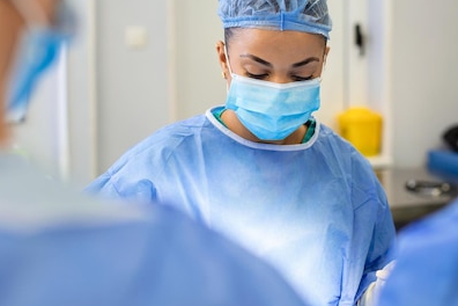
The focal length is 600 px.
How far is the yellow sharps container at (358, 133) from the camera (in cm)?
269.3
